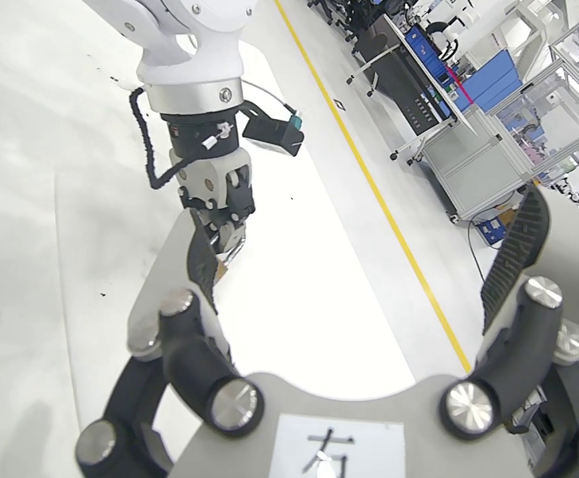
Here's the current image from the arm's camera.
Q: Point (402,151) is how far from the camera? (in mm)
A: 3105 millimeters
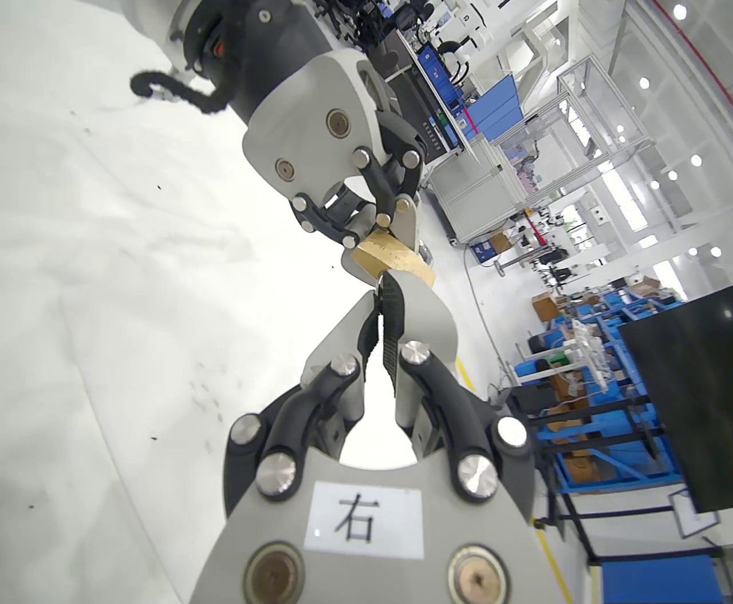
Q: Point (629,172) is how far from the camera? (in mm)
A: 4988 millimeters
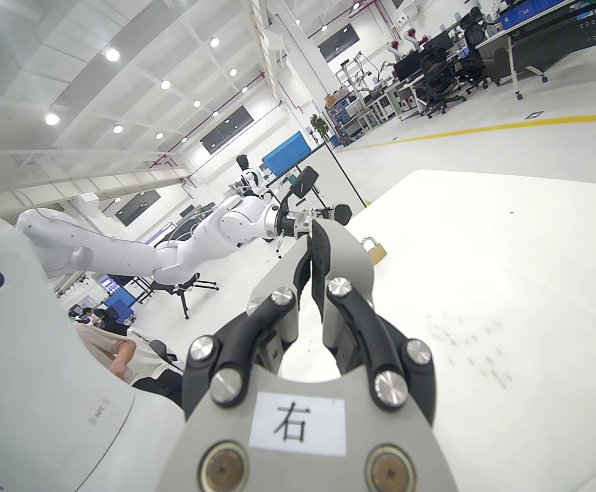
Q: Point (491,68) is how far from the camera? (in mm)
A: 2732 millimeters
